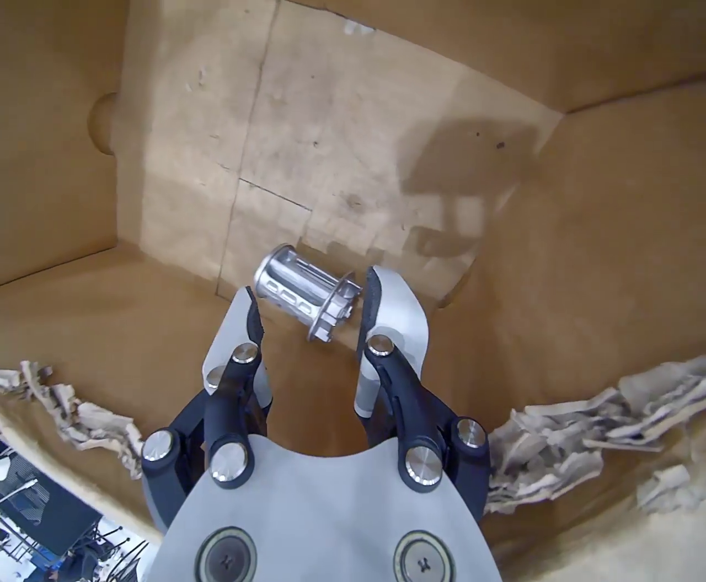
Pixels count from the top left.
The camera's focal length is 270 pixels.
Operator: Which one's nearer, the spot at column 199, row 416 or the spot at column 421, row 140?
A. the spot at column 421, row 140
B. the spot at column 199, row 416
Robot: B. the spot at column 199, row 416
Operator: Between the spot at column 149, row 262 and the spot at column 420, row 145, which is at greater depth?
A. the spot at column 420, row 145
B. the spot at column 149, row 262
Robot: B. the spot at column 149, row 262
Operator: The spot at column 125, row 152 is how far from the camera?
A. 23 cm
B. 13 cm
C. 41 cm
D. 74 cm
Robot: A. 23 cm
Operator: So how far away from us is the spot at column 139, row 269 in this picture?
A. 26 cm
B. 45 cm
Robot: A. 26 cm
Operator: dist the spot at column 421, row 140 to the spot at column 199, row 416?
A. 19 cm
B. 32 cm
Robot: A. 19 cm
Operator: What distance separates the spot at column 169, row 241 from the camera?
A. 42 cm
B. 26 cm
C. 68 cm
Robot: B. 26 cm
